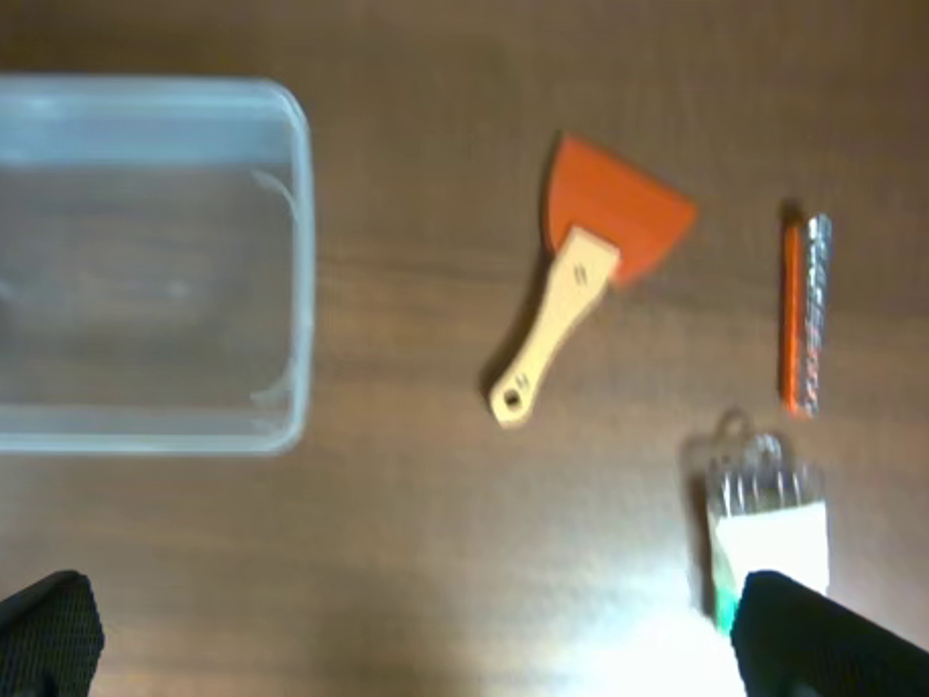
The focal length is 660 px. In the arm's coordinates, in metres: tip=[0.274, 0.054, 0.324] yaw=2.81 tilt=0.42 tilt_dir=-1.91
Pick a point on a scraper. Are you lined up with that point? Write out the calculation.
Scraper: pixel (618, 220)
Where the gripper would land: (407, 413)
Error right in the picture ~ 0.135 m
Error up in the picture ~ 0.125 m
Picture right, in the arm's axes = (cos(yaw), sin(yaw)) = (cos(2.81), sin(2.81)) = (-0.946, 0.326)
Picture up, in the arm's axes = (-sin(yaw), cos(yaw)) = (-0.326, -0.946)
Move = error right * picture right + error up * picture up = 0.135 * (-0.946, 0.326) + 0.125 * (-0.326, -0.946) = (-0.168, -0.074) m
Target = tip + move = (0.274, 0.054) + (-0.168, -0.074) = (0.106, -0.020) m
Length of the move = sqrt((-0.168)**2 + (-0.074)**2) = 0.184 m
Lined up (within 0.02 m)? 0.184 >= 0.02, so no
